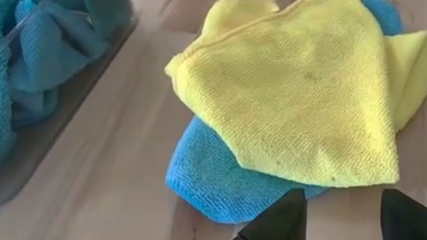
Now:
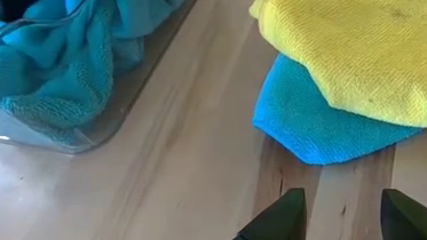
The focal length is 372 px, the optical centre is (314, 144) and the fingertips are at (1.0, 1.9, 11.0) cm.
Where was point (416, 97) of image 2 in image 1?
[320, 160]
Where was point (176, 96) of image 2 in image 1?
[89, 152]
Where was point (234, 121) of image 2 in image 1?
[148, 178]
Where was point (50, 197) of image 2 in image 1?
out of view
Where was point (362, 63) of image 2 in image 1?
[270, 127]
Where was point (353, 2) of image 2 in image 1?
[266, 65]
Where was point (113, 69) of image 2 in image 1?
[13, 121]
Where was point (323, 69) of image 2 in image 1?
[231, 134]
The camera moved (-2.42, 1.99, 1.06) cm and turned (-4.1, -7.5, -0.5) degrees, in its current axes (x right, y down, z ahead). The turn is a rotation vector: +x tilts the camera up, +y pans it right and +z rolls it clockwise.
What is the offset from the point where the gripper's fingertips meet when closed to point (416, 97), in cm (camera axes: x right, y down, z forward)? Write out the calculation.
In image 1: (320, 160)
Lens distortion: small
With the camera's turn undone = (320, 160) rotated by (4.1, 7.5, 0.5) degrees = (369, 134)
Shift in x = 369 - 416 = -47 px
Pixels from centre = 369 - 314 = 55 px
Depth = (focal length · move right - pixels from centre · move ahead) / shift = (372 · (-2.42) - 55 · 1.06) / (-47) = (-900.24 - 58.3) / (-47) = -958.54 / (-47) = 20.4 cm
Right of the camera = (x - centre x) · depth / focal length = (416 - 314) · 20.4 / 372 = 5.6 cm
Down from the camera = (y - centre y) · depth / focal length = (97 - 144) · 20.4 / 372 = -2.6 cm
Offset = (right, down, depth) - fingertips = (5.6, -2.6, 20.4) - (1.0, 1.9, 11.0) = (4.6, -4.5, 9.4) cm
Would closing now pinch that exact spot? no
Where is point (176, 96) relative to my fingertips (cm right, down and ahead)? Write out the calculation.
In image 1: (89, 152)
Lens distortion: small
With the camera's turn undone = (89, 152) rotated by (4.1, 7.5, 0.5) degrees = (151, 124)
Shift in y = 124 - 96 = 28 px
Pixels from centre = 124 - 144 = -20 px
Depth = (focal length · move down - pixels from centre · move ahead) / shift = (372 · 1.99 - (-20) · 1.06) / 28 = (740.28 - (-21.2)) / 28 = 761.48 / 28 = 27.2 cm
Right of the camera = (x - centre x) · depth / focal length = (176 - 314) · 27.2 / 372 = -10.1 cm
Down from the camera = (y - centre y) · depth / focal length = (96 - 144) · 27.2 / 372 = -3.5 cm
Offset = (right, down, depth) - fingertips = (-10.1, -3.5, 27.2) - (1.0, 1.9, 11.0) = (-11.1, -5.4, 16.2) cm
Would closing now pinch that exact spot? no
